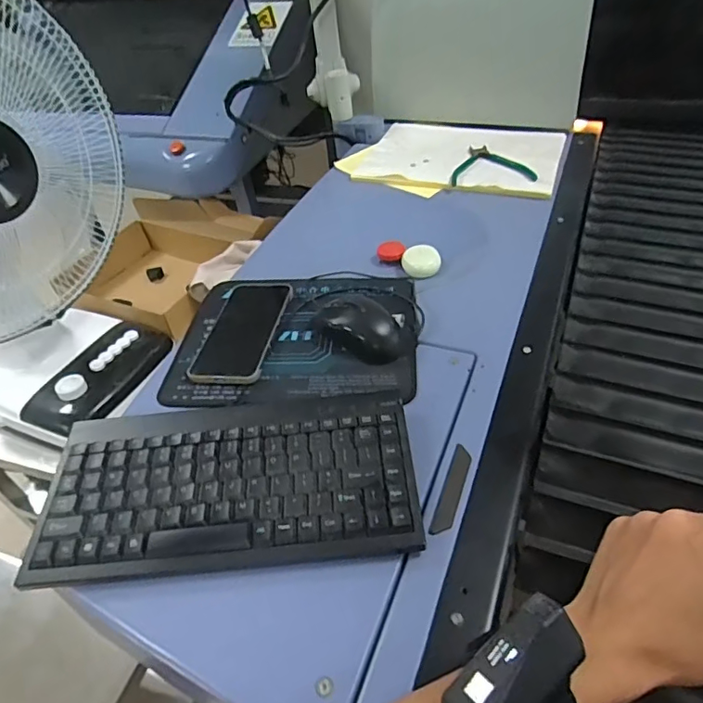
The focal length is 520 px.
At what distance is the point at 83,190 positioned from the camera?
82.0cm

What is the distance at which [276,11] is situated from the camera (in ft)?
5.00

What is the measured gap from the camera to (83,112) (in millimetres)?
765

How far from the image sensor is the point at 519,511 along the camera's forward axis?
1.333ft

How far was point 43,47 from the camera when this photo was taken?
704mm

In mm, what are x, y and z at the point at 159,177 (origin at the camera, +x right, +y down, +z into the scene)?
(-546, -493, 1489)

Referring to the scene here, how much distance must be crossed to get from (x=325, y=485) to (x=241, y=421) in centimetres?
10.1

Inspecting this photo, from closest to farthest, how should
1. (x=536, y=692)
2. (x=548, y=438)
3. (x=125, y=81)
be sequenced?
(x=536, y=692), (x=548, y=438), (x=125, y=81)

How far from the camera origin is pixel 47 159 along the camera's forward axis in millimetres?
775

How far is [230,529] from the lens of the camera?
387 millimetres

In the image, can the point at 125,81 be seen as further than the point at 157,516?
Yes

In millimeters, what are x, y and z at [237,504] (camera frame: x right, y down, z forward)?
(-87, 117, 402)

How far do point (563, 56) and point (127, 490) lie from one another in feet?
2.96

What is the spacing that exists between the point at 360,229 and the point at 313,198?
98mm

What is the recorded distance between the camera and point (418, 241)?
29.39 inches

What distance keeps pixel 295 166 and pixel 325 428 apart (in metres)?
2.19

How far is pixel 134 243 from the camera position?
1.24m

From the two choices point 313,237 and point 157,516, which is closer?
point 157,516

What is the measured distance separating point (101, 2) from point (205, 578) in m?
1.93

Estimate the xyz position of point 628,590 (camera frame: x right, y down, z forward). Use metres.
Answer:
(0.150, 0.130, 0.284)

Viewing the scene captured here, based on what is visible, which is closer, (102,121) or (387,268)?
(387,268)

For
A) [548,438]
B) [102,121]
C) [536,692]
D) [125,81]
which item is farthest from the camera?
[125,81]

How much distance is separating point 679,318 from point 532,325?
0.15m
